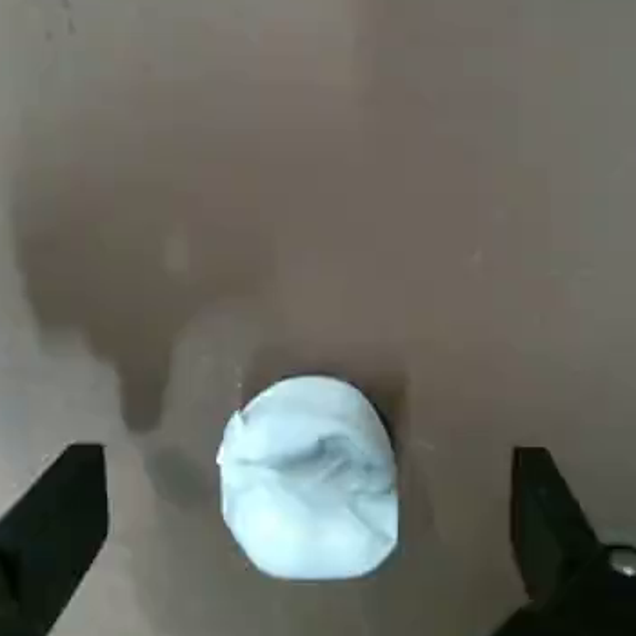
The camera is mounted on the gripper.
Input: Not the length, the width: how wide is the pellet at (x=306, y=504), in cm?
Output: Close to 3.8 centimetres.
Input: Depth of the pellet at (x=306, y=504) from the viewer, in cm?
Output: The pellet at (x=306, y=504) sits about 14.8 centimetres away.
